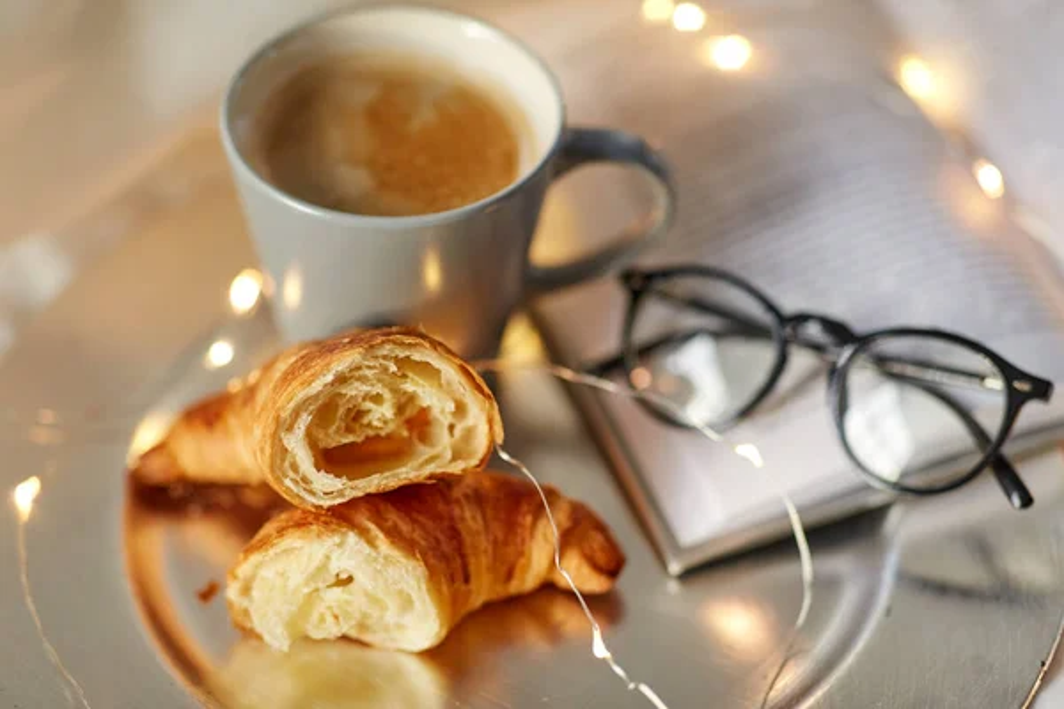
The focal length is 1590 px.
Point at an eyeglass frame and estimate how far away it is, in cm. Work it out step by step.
Pixel: (837, 374)
Edges: (628, 300), (1011, 431)
Size in the image = √((1011 - 628)² + (431 - 300)²) = 405 px
Physical size ≈ 12.2 cm
Depth = focal length · physical size / size in the image = 1590 · 12.2 / 405 = 47.9 cm
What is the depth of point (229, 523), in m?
0.452
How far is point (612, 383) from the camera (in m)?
0.505
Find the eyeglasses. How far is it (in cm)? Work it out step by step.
Pixel: (869, 380)
Edges: (625, 319), (1008, 433)
Size in the image = √((1008 - 625)² + (433 - 319)²) = 400 px
Physical size ≈ 12.3 cm
Depth = focal length · physical size / size in the image = 1590 · 12.3 / 400 = 48.9 cm
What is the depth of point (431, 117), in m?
0.476
